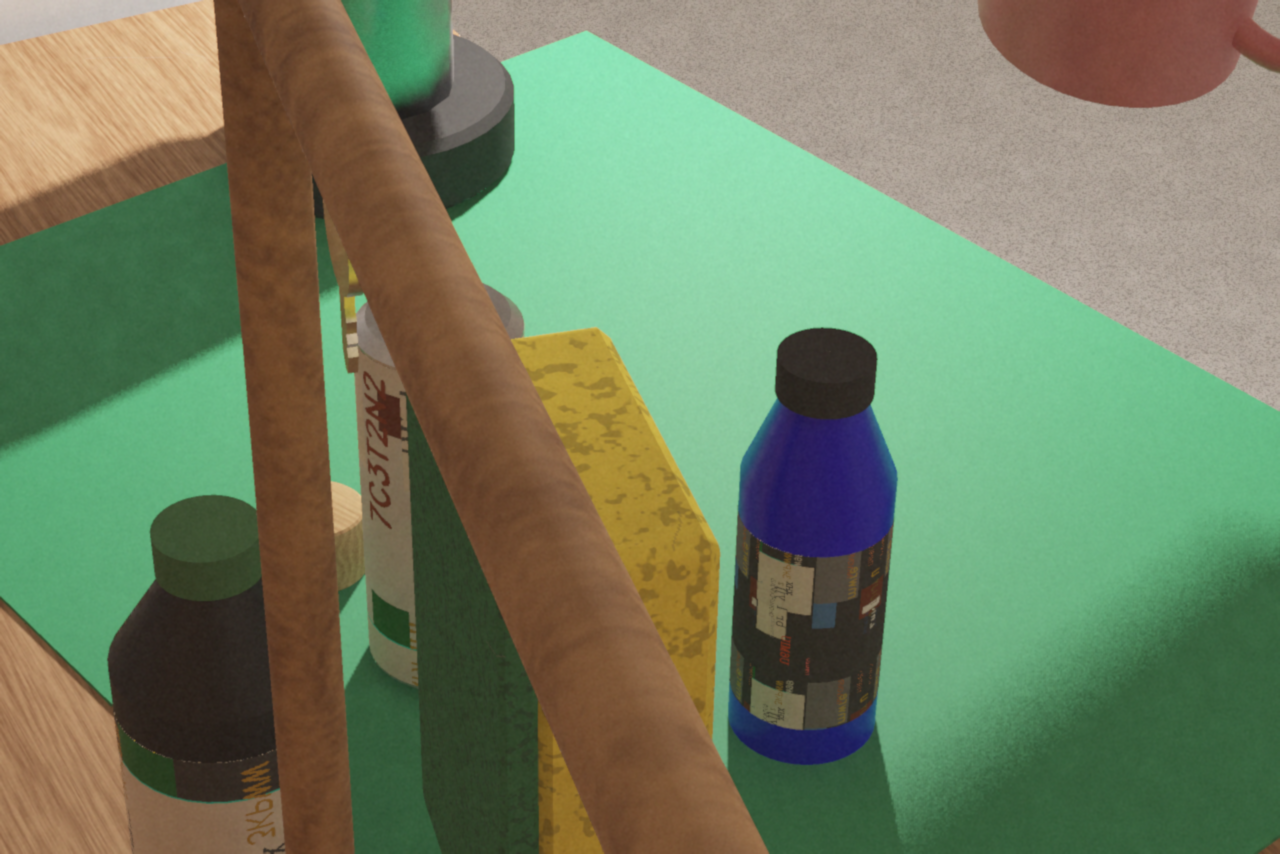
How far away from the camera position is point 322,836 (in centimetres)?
62.0

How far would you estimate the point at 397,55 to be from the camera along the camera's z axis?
108.2cm

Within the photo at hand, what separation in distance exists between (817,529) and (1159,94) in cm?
17.1

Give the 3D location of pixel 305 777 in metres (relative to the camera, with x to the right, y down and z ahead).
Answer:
(-0.079, 0.083, 0.609)

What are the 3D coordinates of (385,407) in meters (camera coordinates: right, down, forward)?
(-0.078, -0.006, 0.786)

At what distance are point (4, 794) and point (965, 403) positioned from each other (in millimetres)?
394

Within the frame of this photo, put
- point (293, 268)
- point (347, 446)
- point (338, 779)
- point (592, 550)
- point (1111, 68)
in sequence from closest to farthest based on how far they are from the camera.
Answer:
point (592, 550)
point (293, 268)
point (338, 779)
point (1111, 68)
point (347, 446)

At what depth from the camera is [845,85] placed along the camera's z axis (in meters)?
2.69

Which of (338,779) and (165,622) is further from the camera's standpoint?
(165,622)

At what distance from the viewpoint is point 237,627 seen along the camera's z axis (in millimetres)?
691

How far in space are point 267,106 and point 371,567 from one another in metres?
0.34

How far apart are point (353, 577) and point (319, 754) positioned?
291 millimetres

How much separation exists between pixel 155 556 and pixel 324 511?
0.438 feet

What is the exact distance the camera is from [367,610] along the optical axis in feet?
2.80

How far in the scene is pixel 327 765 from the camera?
0.61 m

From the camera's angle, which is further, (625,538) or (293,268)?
(293,268)

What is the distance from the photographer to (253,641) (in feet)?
2.28

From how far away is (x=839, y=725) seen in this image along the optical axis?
819 millimetres

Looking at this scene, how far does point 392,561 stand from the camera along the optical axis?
82.0 cm

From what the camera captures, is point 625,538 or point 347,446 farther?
point 347,446

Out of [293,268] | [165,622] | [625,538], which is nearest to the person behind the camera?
[625,538]

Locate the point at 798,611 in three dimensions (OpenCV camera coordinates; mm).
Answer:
(49, 57, 790)

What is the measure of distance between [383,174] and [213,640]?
317 millimetres
